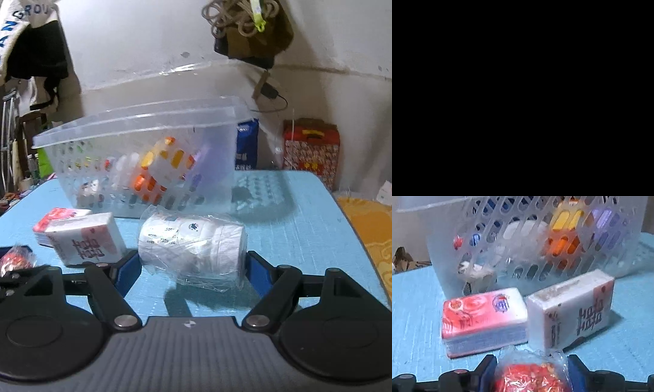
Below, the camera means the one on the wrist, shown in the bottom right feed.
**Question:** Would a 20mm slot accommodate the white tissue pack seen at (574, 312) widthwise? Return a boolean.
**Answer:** False

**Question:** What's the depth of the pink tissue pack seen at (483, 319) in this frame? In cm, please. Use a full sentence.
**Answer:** The pink tissue pack seen at (483, 319) lies at roughly 19cm from the camera.

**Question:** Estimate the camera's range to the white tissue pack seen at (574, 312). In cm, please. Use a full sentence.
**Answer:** Looking through the camera, the white tissue pack seen at (574, 312) is about 17cm away.

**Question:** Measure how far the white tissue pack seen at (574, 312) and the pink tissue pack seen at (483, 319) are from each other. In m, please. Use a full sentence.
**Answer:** The distance from the white tissue pack seen at (574, 312) to the pink tissue pack seen at (483, 319) is 0.07m.

